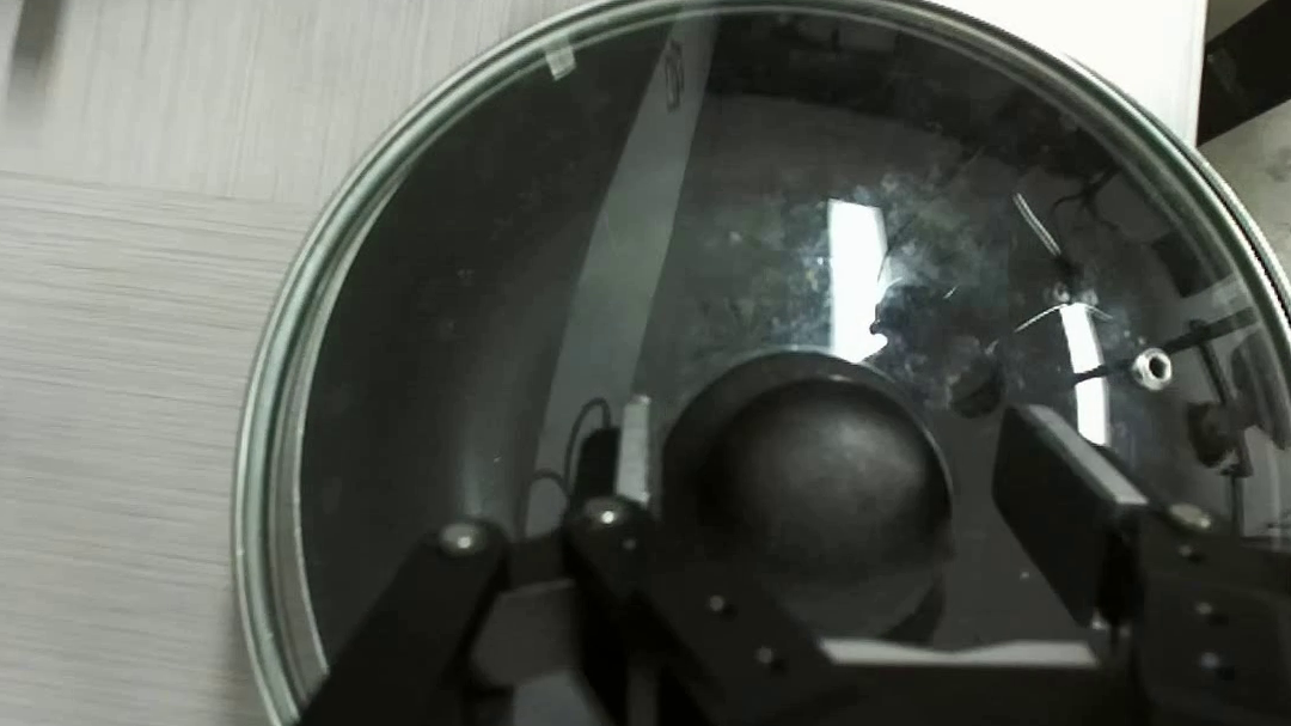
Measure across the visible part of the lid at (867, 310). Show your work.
Real size ≈ 22.4 cm
Opposite edges: (316, 320), (1283, 304)
Size in pixels = sqrt((1283 - 316)^2 + (320 - 304)^2) = 967 px
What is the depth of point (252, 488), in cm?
19.8
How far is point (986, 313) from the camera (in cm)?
22.7
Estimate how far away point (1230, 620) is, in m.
0.094
